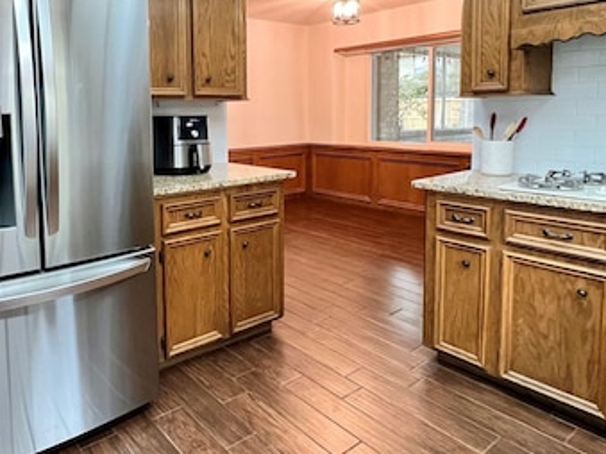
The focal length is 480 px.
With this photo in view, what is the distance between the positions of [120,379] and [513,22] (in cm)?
250

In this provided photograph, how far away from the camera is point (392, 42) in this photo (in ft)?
19.1

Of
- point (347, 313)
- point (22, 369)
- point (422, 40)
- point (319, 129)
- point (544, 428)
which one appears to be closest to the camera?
point (22, 369)

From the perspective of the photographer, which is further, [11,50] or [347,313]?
[347,313]

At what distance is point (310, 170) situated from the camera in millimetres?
7023

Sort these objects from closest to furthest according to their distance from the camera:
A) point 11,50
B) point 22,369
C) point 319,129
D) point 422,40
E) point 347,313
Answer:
point 11,50
point 22,369
point 347,313
point 422,40
point 319,129

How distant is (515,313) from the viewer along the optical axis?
246cm

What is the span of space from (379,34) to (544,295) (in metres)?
4.41

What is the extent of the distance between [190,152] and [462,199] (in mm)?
1404

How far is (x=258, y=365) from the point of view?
104 inches

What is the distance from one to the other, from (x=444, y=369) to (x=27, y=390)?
1979mm

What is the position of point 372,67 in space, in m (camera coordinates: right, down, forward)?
(0.86, -2.09, 6.28)

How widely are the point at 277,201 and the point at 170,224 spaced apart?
72cm

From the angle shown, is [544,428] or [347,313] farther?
[347,313]

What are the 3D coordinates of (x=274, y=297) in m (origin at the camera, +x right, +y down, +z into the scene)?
(-0.19, 0.38, 2.89)

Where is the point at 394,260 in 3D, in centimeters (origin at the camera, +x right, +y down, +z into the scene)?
(72, 24, 445)

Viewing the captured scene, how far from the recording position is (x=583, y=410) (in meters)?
2.36

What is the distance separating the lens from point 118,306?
1.91m

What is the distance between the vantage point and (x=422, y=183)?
2.53 m

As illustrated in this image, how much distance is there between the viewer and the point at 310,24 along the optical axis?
644cm

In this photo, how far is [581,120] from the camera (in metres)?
2.73

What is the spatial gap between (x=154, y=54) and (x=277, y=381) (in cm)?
180
